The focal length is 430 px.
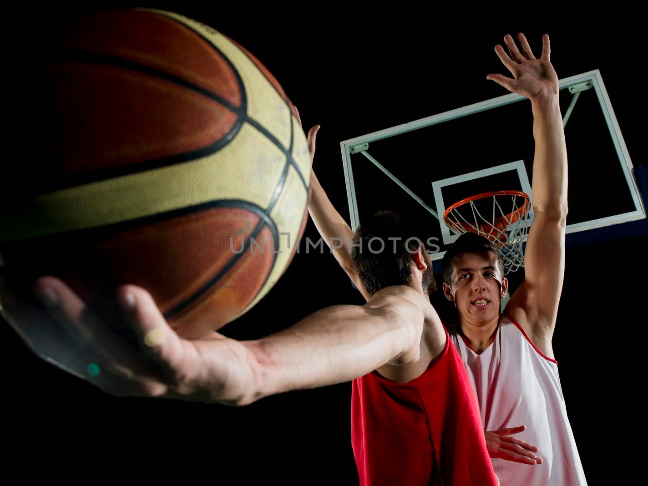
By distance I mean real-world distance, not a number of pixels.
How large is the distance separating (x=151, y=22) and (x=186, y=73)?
13cm

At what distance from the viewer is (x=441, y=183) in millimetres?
3103

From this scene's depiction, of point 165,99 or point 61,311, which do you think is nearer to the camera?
point 61,311

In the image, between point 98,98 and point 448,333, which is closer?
point 98,98

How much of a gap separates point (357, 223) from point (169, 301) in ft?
7.50

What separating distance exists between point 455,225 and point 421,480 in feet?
6.51

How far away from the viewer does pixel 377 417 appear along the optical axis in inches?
47.7

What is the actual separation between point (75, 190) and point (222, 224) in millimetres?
185

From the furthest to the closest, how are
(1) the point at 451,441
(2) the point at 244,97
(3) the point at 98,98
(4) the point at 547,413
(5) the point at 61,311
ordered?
(4) the point at 547,413 > (1) the point at 451,441 > (2) the point at 244,97 > (3) the point at 98,98 > (5) the point at 61,311

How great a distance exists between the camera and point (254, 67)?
2.40 ft

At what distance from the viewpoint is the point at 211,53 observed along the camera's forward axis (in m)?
0.68

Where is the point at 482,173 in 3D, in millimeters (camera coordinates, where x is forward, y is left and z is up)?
(2884, -1076, 472)

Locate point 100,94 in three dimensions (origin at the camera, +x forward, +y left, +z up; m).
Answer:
(0.57, 0.29, 0.19)

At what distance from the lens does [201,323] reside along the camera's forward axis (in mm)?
639

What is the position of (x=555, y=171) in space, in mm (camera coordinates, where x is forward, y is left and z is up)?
(1680, -922, 285)

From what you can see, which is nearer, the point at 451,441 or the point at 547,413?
the point at 451,441

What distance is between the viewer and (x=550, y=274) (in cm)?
186

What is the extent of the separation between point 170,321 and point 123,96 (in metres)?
0.31

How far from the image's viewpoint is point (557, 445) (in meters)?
1.75

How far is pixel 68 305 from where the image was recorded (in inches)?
18.7

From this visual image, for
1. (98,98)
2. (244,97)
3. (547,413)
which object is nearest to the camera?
(98,98)

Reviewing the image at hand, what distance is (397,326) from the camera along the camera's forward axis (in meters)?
0.81

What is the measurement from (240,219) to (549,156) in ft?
4.84
